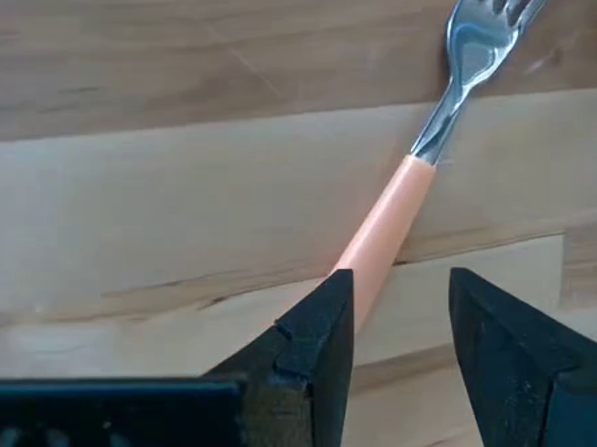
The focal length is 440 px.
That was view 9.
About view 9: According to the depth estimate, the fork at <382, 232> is 5.8 inches from the camera.
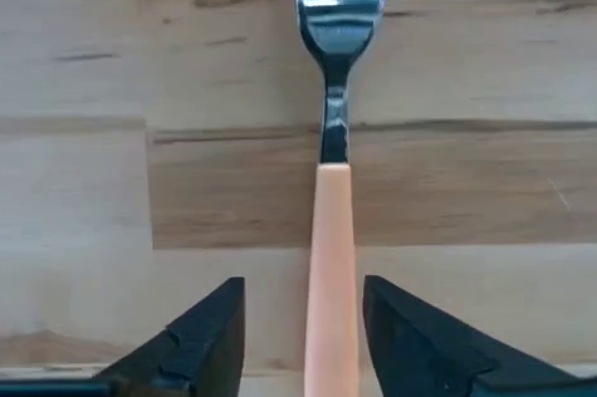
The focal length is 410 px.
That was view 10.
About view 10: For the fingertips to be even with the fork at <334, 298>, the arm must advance 1.0 inches.
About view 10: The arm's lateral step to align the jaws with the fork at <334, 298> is 0.5 inches right.
